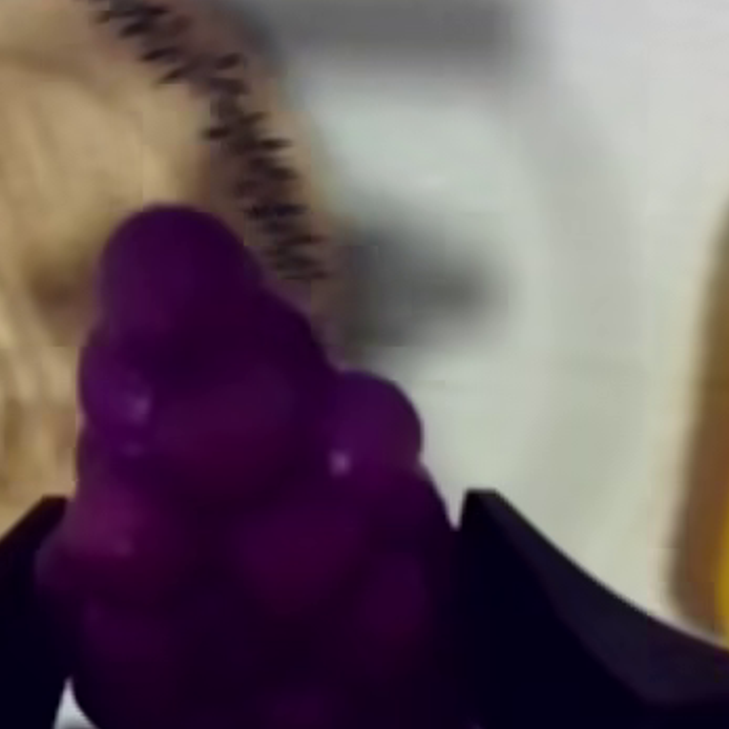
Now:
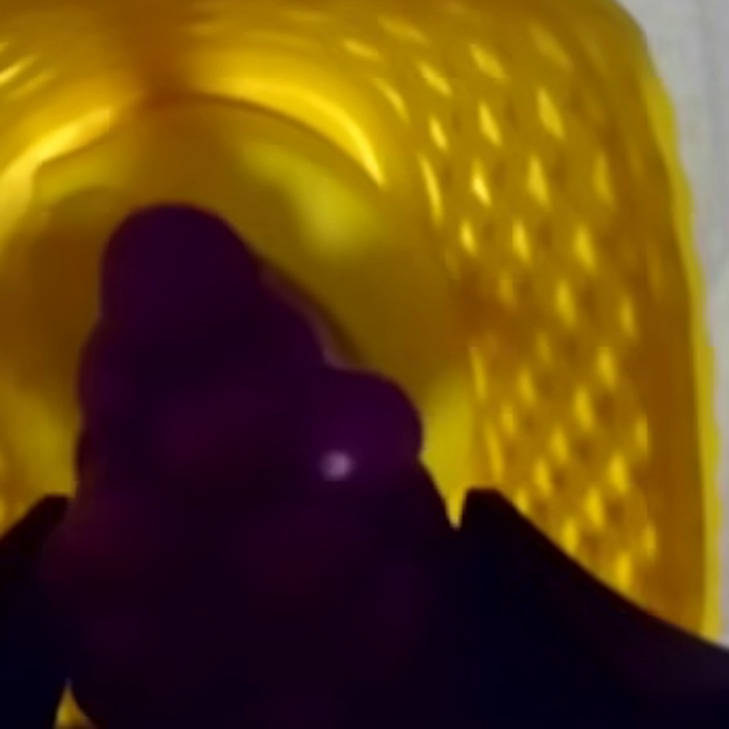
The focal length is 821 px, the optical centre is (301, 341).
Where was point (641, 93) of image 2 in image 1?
out of view
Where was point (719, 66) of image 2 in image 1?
out of view
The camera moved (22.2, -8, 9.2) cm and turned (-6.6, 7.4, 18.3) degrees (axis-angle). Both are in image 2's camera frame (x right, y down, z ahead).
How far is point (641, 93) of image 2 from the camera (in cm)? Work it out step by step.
Same point in image 1: out of view, so can't triangulate
Depth by eye: about 13.1 cm
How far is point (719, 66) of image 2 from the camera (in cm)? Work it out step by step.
Same point in image 1: out of view, so can't triangulate
Depth by eye: about 23.2 cm
